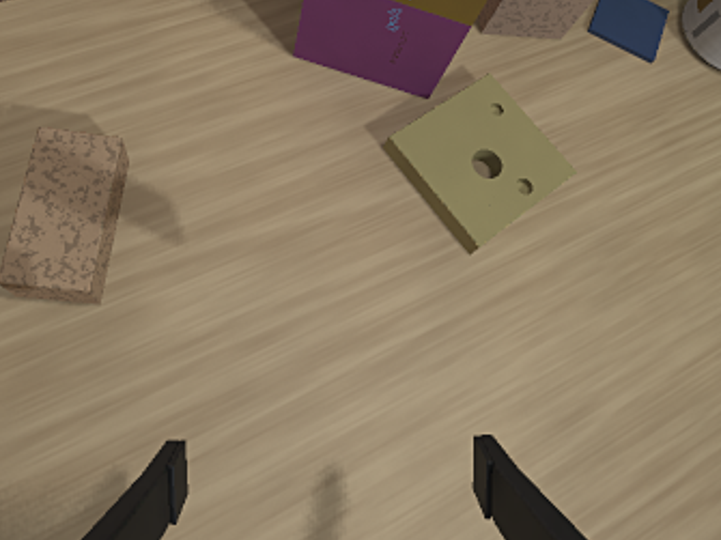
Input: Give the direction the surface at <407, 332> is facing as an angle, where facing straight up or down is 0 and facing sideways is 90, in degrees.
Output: 0°
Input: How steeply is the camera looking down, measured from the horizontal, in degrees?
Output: 70°
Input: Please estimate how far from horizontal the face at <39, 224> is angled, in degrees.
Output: 0°
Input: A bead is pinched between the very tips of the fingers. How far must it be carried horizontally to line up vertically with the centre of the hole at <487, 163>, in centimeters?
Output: 17.9 cm
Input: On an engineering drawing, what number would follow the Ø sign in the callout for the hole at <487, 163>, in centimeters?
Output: 1.7 cm
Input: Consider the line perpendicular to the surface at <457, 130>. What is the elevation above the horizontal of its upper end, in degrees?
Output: 90°
